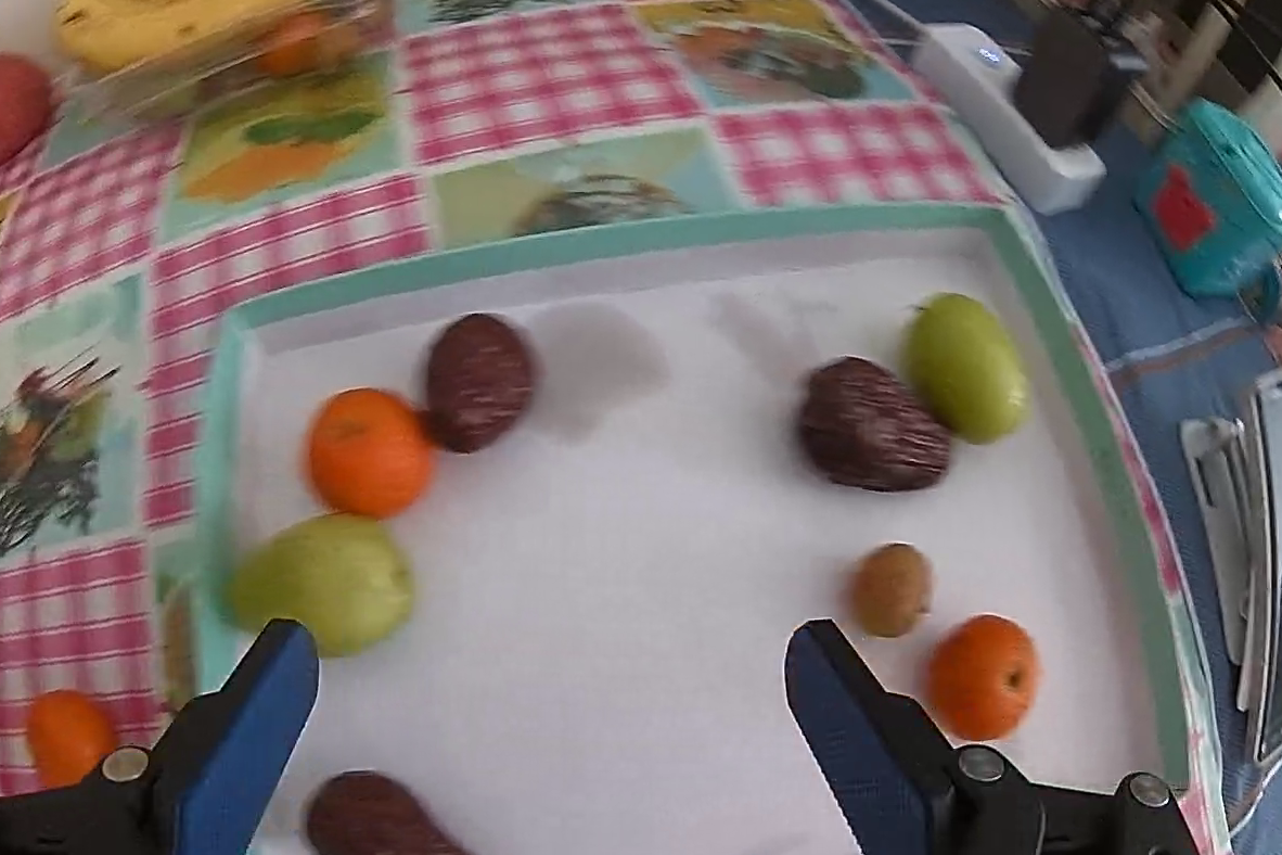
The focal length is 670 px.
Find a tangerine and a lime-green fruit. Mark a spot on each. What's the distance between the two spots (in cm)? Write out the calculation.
Tangerine: at (366, 454), depth: about 17.1 cm
Lime-green fruit: at (335, 576), depth: about 15.5 cm
Offset across the image: about 3.0 cm
Depth offset = 17.1 - 15.5 = 1.6 cm
Total distance = sqrt(offset across the image^2 + depth offset^2) = sqrt(3.0^2 + 1.6^2) = 3.4 cm
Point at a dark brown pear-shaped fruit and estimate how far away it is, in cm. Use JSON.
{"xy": [372, 831], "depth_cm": 13.6}
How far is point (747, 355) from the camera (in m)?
0.209
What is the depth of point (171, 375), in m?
0.222
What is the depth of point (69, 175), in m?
0.278
